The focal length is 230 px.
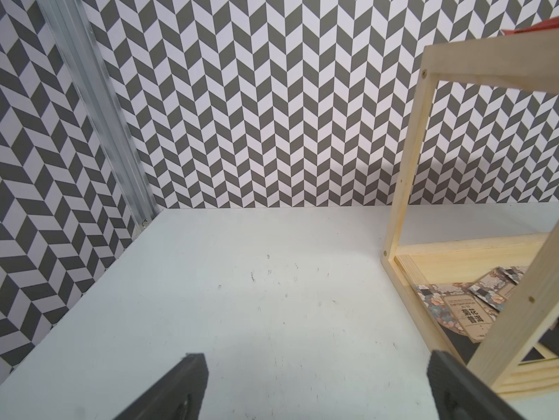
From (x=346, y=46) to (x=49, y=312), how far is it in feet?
1.763

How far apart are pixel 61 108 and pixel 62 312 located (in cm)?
25.6

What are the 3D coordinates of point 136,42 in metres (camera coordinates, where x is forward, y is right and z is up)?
(0.389, -0.211, 0.233)

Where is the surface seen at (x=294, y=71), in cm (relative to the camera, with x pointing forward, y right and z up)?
(39.2, 2.8, 21.0)

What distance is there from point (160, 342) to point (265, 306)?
0.114 m

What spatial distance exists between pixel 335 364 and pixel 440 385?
0.506 feet

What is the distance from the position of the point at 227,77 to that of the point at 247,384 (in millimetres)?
401

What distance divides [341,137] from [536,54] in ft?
1.024

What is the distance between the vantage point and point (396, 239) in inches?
11.96

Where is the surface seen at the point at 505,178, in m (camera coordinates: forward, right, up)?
(0.449, 0.477, 0.065)

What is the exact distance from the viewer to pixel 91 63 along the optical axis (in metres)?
0.390

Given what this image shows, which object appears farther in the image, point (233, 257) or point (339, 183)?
point (339, 183)

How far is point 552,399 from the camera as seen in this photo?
163 millimetres

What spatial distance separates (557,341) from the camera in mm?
186

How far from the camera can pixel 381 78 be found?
0.388 metres

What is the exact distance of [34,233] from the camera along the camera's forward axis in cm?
31.7

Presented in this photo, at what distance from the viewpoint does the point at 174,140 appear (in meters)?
0.451

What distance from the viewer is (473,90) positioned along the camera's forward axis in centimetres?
38.5

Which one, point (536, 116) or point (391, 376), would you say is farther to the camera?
point (536, 116)

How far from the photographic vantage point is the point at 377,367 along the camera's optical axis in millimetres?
204

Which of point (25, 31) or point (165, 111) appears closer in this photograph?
point (25, 31)

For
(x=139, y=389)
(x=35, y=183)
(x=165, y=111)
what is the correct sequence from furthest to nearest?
(x=165, y=111), (x=35, y=183), (x=139, y=389)

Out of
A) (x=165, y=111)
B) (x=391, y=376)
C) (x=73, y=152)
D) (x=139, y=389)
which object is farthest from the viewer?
(x=165, y=111)
